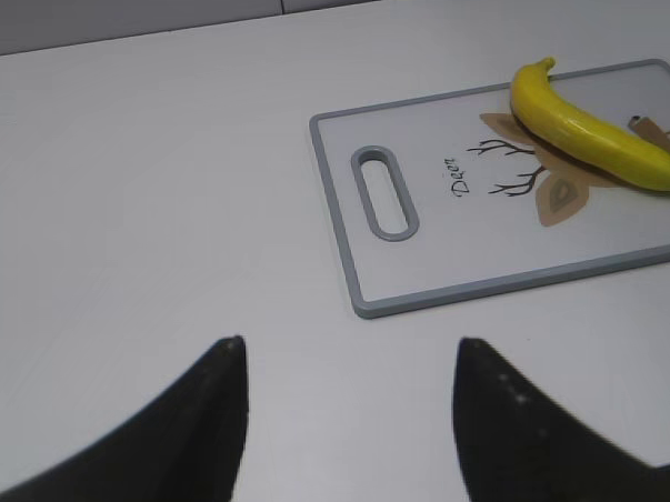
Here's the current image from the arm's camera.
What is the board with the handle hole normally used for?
It is normally used for cutting and chopping food.
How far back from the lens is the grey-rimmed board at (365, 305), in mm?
385 mm
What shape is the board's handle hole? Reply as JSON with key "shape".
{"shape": "elongated oval"}
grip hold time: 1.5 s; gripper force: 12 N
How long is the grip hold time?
1.5 s
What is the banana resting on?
The banana is resting on a cutting board with a grey rim.
